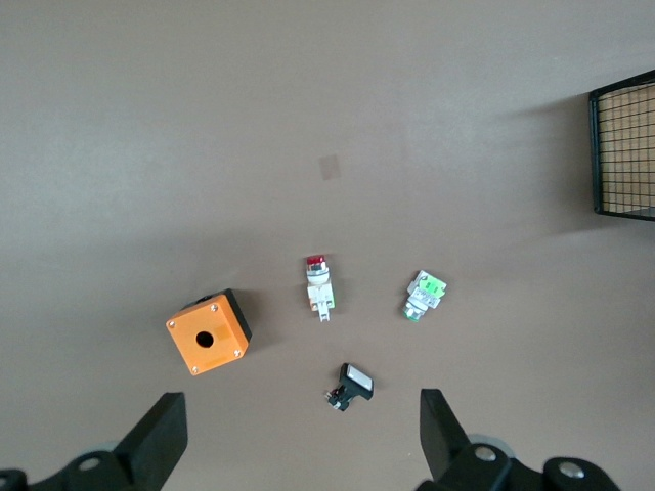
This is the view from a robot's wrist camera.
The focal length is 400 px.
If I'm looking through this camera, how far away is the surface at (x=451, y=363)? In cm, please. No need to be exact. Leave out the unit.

56

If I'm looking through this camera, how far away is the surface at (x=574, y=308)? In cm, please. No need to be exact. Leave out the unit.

55

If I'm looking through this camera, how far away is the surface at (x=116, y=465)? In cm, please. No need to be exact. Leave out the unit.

10

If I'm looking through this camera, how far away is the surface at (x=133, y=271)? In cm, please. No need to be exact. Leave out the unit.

53

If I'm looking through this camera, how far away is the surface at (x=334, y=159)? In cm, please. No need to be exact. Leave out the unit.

51

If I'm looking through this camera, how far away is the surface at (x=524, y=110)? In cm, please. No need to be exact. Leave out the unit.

50

